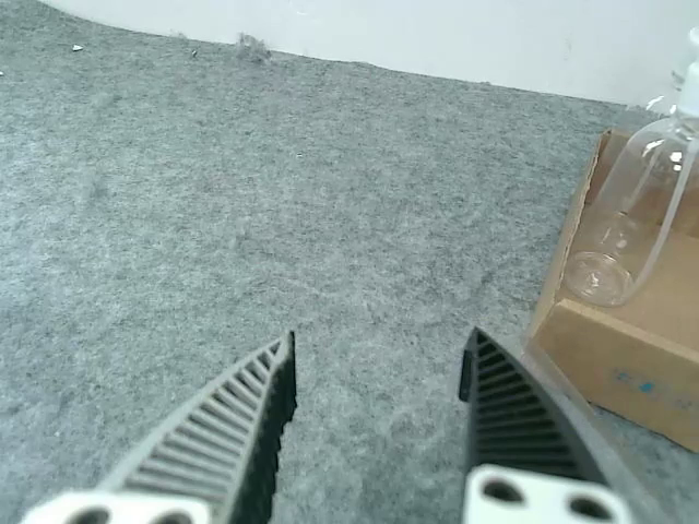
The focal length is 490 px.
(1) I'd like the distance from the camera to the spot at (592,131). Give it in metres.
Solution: About 0.391 meters.
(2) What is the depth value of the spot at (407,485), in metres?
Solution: Somewhere near 0.213 meters.
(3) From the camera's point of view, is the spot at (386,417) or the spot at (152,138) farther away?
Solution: That's the spot at (152,138).
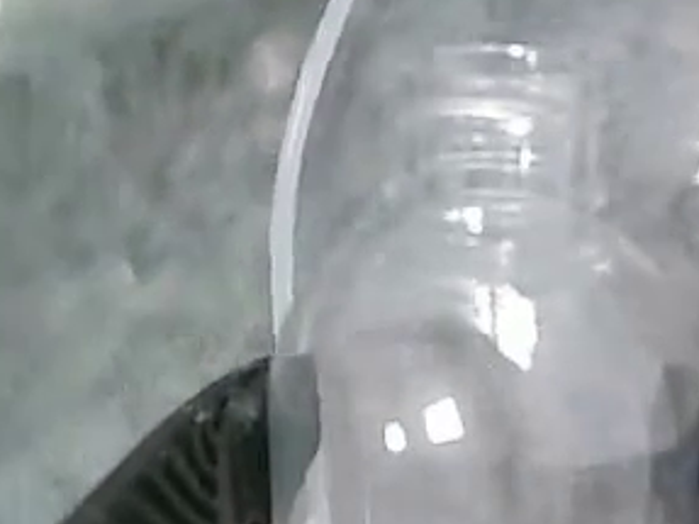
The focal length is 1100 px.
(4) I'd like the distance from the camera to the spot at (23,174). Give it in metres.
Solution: About 0.159 meters.
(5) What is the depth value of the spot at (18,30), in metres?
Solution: Somewhere near 0.154 meters.
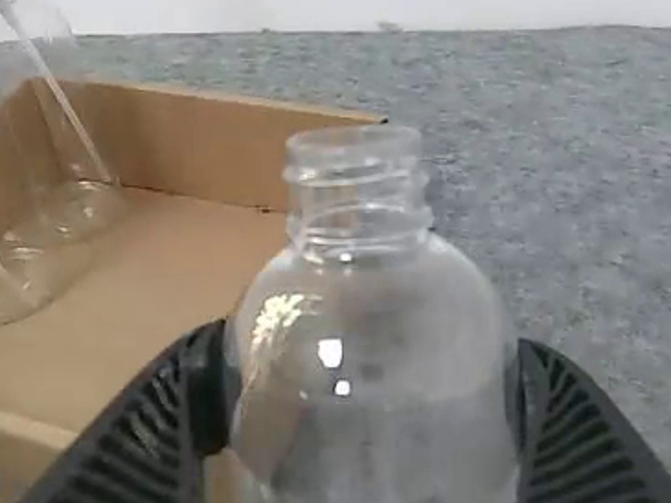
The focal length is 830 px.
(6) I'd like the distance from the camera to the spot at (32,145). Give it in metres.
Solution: About 0.331 meters.
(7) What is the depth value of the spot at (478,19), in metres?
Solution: Somewhere near 0.455 meters.
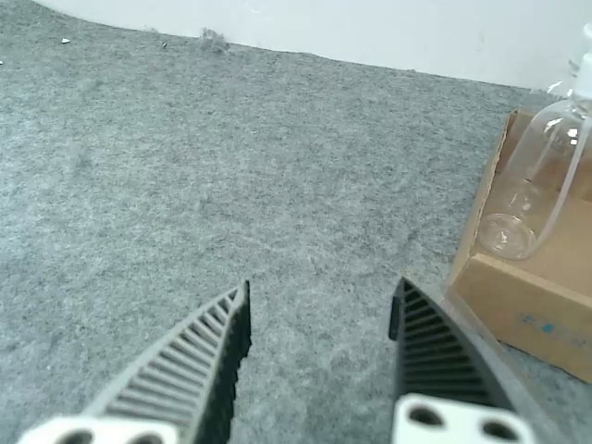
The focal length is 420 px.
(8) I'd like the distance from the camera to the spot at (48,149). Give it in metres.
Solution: About 0.346 meters.
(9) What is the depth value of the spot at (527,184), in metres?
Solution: Somewhere near 0.331 meters.
